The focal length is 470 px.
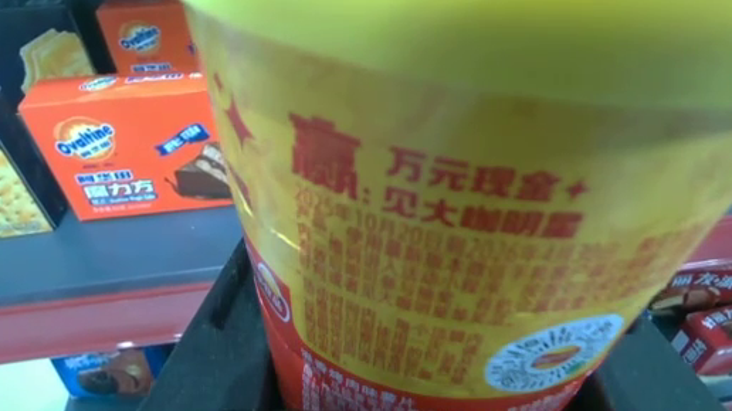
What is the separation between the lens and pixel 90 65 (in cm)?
44.8

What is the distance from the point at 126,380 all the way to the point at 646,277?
76.6 centimetres

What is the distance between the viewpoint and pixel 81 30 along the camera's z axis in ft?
1.462

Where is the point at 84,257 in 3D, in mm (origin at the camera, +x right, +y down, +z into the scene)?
(-199, 37, 324)

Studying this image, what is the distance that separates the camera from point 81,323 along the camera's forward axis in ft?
1.006

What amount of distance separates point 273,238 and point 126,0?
478 millimetres

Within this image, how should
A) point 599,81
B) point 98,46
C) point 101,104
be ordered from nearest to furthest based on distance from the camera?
point 599,81
point 101,104
point 98,46

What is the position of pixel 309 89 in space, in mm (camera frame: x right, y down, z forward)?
(-5, -10, 40)

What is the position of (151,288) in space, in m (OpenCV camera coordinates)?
(-0.145, 0.056, 0.311)

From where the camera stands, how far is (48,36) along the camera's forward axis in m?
0.424

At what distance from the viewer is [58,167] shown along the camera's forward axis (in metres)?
0.316

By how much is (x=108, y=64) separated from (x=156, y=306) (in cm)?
28.0

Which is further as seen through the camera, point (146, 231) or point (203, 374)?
point (146, 231)

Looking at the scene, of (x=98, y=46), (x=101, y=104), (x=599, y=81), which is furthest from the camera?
(x=98, y=46)

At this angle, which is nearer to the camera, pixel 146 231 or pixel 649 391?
pixel 649 391

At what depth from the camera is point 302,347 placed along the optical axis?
66 mm

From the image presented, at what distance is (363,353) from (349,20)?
41 millimetres

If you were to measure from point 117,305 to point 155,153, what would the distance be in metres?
0.106

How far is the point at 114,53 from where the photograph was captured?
44.5 cm

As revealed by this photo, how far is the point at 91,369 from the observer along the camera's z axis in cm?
64.2

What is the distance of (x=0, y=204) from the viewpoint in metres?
0.319

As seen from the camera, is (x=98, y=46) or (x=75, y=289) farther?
(x=98, y=46)

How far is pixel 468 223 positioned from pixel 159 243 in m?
0.331
